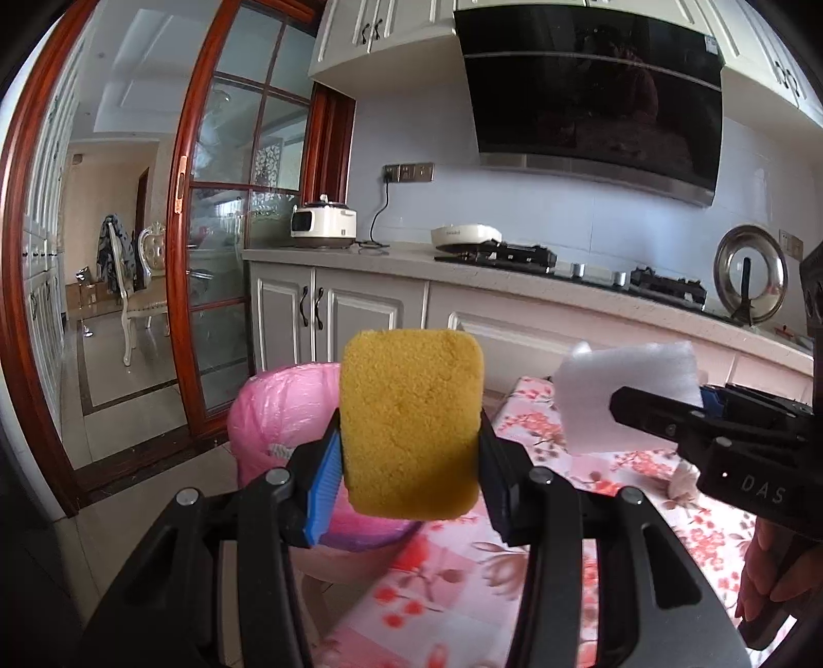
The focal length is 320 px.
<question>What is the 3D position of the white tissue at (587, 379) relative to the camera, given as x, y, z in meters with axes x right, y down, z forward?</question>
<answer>[0.093, 0.022, 0.148]</answer>
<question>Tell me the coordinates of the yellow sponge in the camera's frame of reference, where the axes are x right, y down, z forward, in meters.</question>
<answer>[0.000, 0.015, 0.102]</answer>
